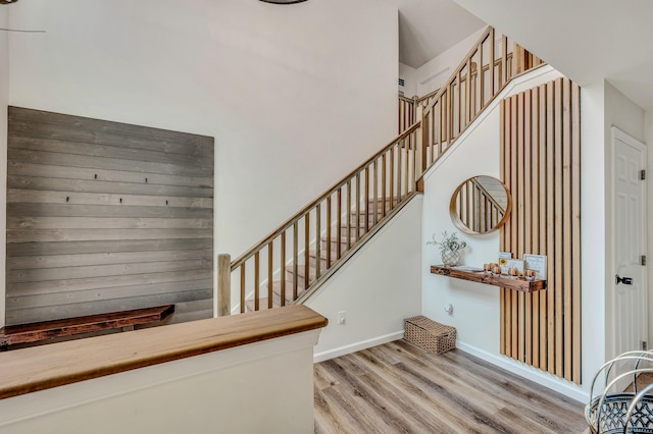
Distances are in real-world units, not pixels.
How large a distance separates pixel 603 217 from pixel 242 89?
12.5 ft

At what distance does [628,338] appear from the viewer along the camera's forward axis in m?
2.46

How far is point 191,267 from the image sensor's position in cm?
327

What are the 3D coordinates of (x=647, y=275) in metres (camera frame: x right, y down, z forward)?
(3.07, 0.56, 2.80)

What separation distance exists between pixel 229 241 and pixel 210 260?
0.96 feet

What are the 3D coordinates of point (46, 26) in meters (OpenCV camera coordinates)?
(-2.61, -1.77, 2.72)

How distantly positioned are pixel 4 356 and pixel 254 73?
12.0ft

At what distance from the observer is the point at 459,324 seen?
10.5 ft

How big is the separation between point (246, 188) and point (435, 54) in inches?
187

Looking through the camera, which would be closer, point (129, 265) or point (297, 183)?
point (129, 265)

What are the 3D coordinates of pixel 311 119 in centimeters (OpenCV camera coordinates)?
(-21, -139, 416)

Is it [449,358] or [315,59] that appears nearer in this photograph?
[449,358]

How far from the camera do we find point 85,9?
285 centimetres

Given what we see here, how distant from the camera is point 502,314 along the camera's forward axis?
2.81 m

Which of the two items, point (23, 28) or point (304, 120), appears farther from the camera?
point (304, 120)

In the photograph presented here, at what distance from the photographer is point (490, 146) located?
299 centimetres

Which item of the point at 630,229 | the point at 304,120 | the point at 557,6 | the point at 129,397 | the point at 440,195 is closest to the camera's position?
the point at 129,397

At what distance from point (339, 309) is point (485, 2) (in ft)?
8.78

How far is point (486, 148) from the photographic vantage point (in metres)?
3.02

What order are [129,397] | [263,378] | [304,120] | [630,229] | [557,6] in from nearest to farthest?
1. [129,397]
2. [263,378]
3. [557,6]
4. [630,229]
5. [304,120]

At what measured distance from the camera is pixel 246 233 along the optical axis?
143 inches

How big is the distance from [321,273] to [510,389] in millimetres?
1906

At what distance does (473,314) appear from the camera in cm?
307
